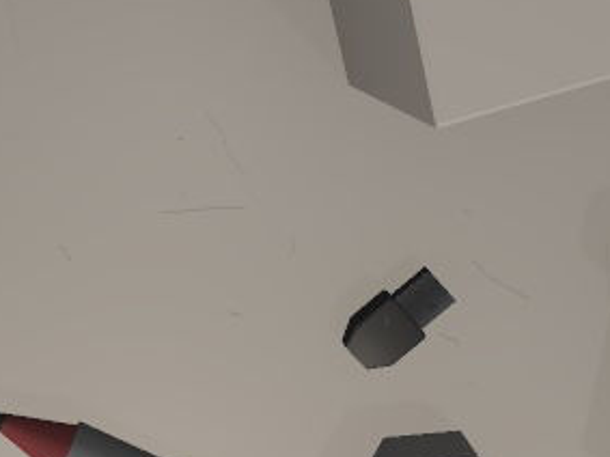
In this image, is the plug at (x=395, y=320) over 10 centimetres away from the camera? Yes or no?
=> Yes.
From where this photo was taken, how far away is the point at (x=35, y=363)? Tell me briefly.
=> Maybe 26.6 centimetres.
Give the depth of the point at (x=80, y=154) relative to the camera. Tell me briefly.
=> Looks like 25.4 centimetres.
Depth of the point at (x=259, y=283) from the viewer? Tell me briefly.
=> Roughly 26.9 centimetres from the viewpoint.
Distance of the point at (x=248, y=330) from the lens? Tell me briefly.
=> Roughly 27.1 centimetres from the viewpoint.
i need the depth for the point at (x=274, y=115)
Tell me briefly.
=> Estimated at 25.9 centimetres.
